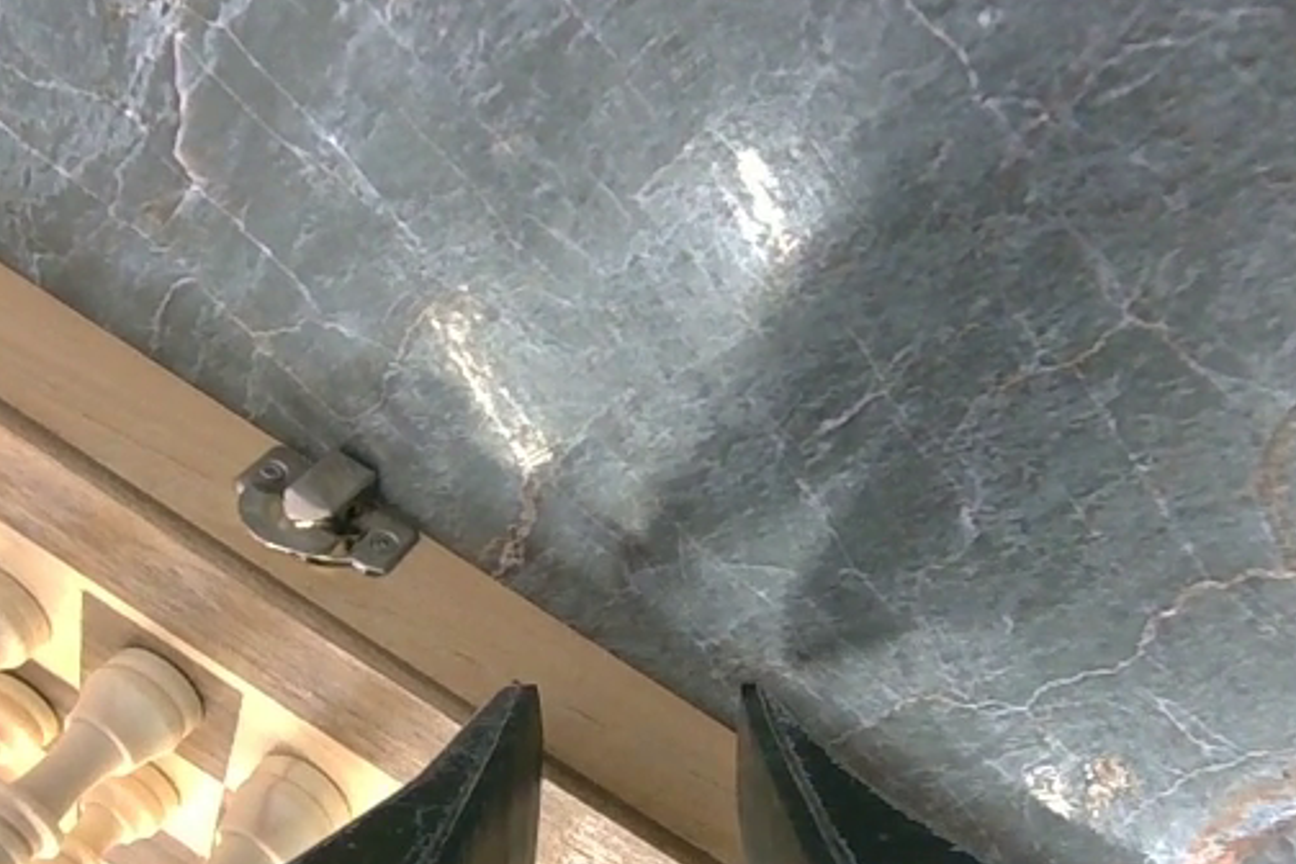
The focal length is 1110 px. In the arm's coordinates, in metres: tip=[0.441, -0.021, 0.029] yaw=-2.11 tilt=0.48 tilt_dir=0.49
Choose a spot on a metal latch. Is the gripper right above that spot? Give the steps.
Metal latch: at (317, 515)
Spot straight below the gripper: (683, 637)
Offset right in the picture: about -0.048 m
Offset up in the picture: about 0.018 m
Picture right, in the arm's axes = (cos(yaw), sin(yaw)) = (cos(-2.11), sin(-2.11)) = (-0.513, -0.858)
Picture up, in the arm's axes = (-sin(yaw), cos(yaw)) = (0.858, -0.513)
Move = offset right * picture right + offset up * picture up = -0.048 * (-0.513, -0.858) + 0.018 * (0.858, -0.513) = (0.040, 0.032) m
New position = tip + move = (0.441, -0.021) + (0.040, 0.032) = (0.481, 0.011) m
Distance to move = sqrt(0.040^2 + 0.032^2) = 0.051 m
Lined up (within 0.02 m)? 0.051 >= 0.02, so no
